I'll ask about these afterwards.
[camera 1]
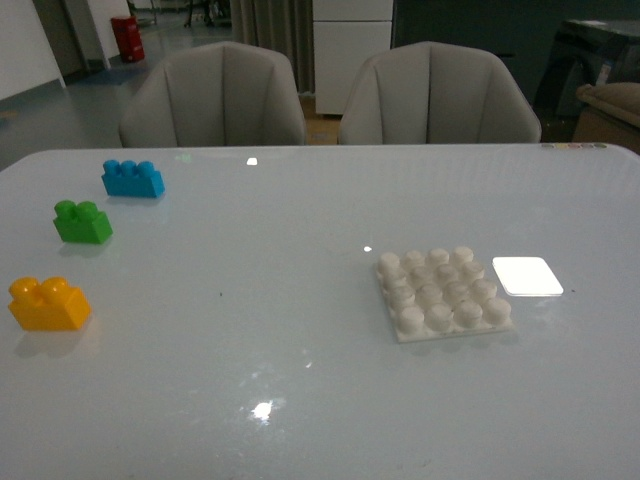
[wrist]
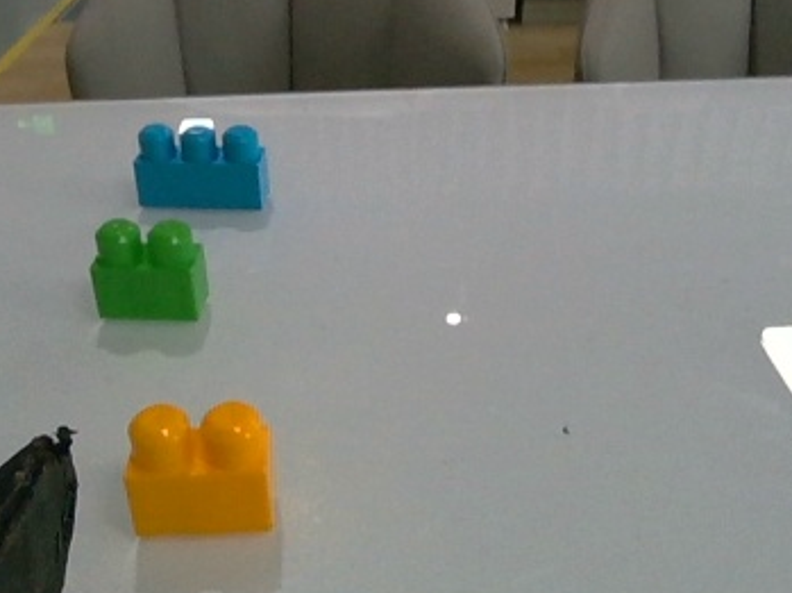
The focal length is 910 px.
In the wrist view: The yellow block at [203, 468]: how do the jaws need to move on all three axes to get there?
left: 6.6 centimeters, then down: 21.8 centimeters, then forward: 21.3 centimeters
